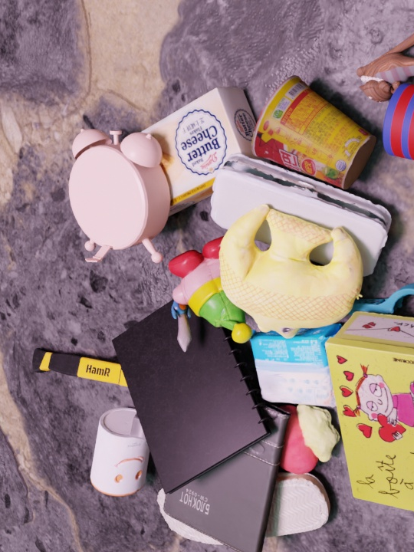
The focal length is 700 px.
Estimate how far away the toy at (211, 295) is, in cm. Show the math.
Endpoints: (210, 241), (243, 343)
True size ≈ 13.6 cm
Apparent size = √((243 - 210)² + (343 - 241)²) = 107 px
Distance = focal length × true size / apparent size = 700 × 13.6 / 107 = 89.0 cm
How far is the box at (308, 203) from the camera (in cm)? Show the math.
Endpoints: (213, 184), (386, 242)
True size ≈ 21.0 cm
Apparent size = √((386 - 213)² + (242 - 184)²) = 182 px
Distance = focal length × true size / apparent size = 700 × 21.0 / 182 = 80.8 cm
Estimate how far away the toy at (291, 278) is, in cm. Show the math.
Endpoints: (220, 270), (363, 270)
True size ≈ 16.2 cm
Apparent size = 363 - 220 = 143 px
Distance = focal length × true size / apparent size = 700 × 16.2 / 143 = 79.3 cm
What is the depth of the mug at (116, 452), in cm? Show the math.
Endpoints: (127, 407), (115, 496)
True size ≈ 13.6 cm
Apparent size = √((127 - 115)² + (496 - 407)²) = 90 px
Distance = focal length × true size / apparent size = 700 × 13.6 / 90 = 105.8 cm
